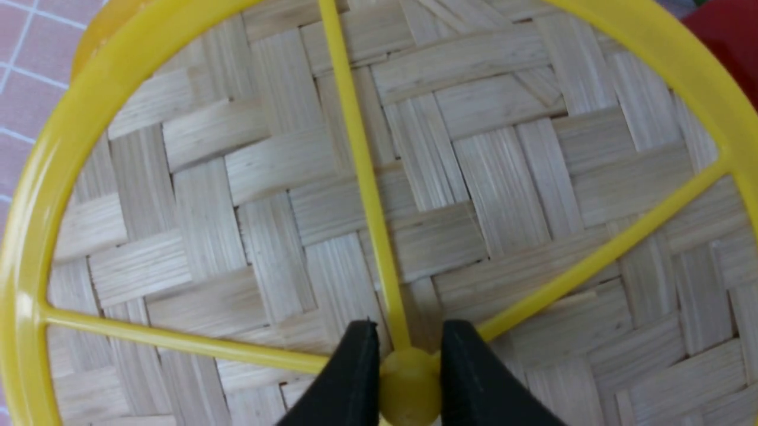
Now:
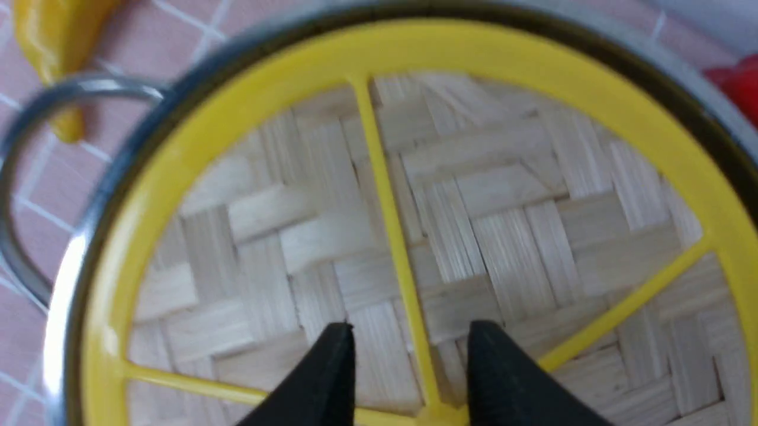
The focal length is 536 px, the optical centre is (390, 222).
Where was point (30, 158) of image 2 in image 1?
hidden
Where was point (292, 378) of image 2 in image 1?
on the gripper
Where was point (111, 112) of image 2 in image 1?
hidden
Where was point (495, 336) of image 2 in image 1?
on the gripper
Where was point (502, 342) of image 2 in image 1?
on the gripper
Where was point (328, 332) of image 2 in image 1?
on the gripper
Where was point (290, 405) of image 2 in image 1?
on the gripper
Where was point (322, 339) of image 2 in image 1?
on the gripper
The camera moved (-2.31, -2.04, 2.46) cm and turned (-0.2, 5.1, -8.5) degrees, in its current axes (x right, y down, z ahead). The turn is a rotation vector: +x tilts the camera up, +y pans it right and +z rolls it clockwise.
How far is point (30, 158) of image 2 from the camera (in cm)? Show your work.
In image 1: hidden, so can't triangulate
Depth ≈ 31.1 cm
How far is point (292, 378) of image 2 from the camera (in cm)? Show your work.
In image 1: it moves with the camera, so can't triangulate
Depth ≈ 9.1 cm
